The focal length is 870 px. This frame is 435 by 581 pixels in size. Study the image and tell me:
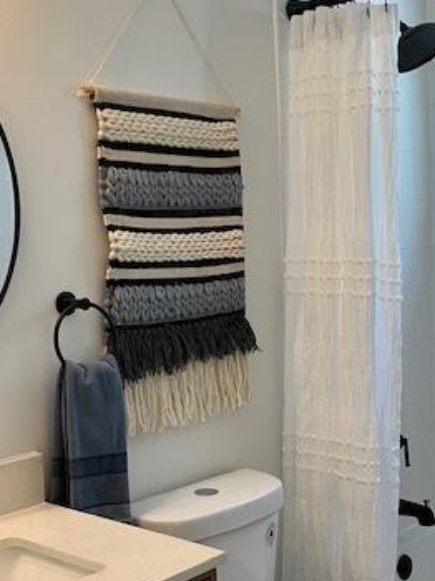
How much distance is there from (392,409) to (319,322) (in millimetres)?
291

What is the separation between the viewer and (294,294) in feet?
7.66

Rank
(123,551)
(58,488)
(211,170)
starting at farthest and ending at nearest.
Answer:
(211,170) → (58,488) → (123,551)

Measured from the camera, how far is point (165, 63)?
6.94 ft

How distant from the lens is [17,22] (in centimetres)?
181

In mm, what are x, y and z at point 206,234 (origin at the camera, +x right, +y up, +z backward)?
(-27, 137, -2163)

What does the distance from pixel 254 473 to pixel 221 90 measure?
38.8 inches

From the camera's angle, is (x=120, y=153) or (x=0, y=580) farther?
(x=120, y=153)

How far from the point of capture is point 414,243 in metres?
2.96

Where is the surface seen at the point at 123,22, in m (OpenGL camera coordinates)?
(-0.21, 0.61, -2.02)

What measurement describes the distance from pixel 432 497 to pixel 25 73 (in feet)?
6.70

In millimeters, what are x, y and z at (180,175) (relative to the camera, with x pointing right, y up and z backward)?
(-89, 274, -2089)

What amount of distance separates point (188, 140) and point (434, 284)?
1277mm

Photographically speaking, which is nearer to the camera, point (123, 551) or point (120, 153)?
point (123, 551)

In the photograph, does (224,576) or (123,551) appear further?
(224,576)

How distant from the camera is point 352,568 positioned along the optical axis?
2.22 metres

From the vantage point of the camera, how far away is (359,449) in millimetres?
2207

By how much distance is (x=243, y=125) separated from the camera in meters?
2.33

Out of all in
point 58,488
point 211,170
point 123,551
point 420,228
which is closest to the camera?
point 123,551

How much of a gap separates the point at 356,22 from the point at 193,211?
644 millimetres

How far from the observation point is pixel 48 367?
186 cm

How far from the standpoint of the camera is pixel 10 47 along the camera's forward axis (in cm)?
180

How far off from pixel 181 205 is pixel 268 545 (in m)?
0.84
